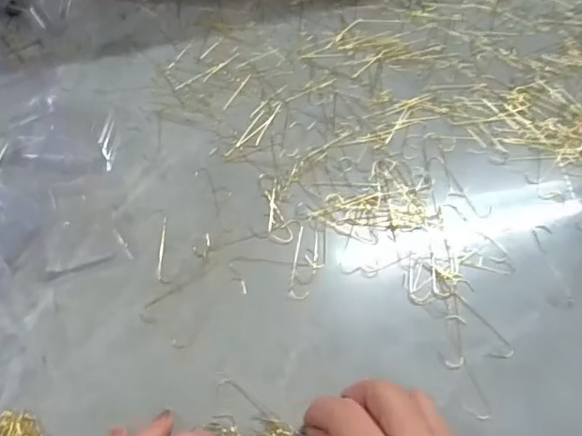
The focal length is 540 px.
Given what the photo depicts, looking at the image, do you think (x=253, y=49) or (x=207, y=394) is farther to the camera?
(x=253, y=49)

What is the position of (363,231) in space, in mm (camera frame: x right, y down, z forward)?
(52, 9, 414)

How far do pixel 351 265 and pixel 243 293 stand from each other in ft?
0.261

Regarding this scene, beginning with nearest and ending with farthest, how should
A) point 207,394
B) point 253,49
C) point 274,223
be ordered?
1. point 207,394
2. point 274,223
3. point 253,49

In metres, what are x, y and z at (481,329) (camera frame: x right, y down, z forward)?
(0.124, 0.072, 0.385)

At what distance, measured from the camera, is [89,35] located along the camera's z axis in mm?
523

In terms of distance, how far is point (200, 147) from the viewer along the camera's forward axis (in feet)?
1.473

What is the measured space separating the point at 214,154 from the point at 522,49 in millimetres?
329

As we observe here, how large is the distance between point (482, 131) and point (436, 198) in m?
0.090

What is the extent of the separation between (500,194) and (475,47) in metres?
0.179

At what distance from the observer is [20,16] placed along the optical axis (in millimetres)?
525

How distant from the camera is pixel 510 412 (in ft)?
1.176

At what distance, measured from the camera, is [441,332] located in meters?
0.381

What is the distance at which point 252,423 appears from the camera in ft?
1.102

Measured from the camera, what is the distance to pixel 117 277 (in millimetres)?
383

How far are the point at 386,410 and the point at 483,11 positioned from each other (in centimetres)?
45.4

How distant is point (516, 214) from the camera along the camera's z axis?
1.432 ft

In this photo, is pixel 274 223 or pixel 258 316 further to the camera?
pixel 274 223

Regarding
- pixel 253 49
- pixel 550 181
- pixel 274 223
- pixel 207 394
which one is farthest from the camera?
pixel 253 49

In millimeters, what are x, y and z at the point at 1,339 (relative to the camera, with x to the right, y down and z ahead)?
(-195, 82, 349)

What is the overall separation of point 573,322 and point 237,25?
0.390 m

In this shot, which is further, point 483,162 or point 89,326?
point 483,162

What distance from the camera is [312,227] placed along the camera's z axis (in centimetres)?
41.3
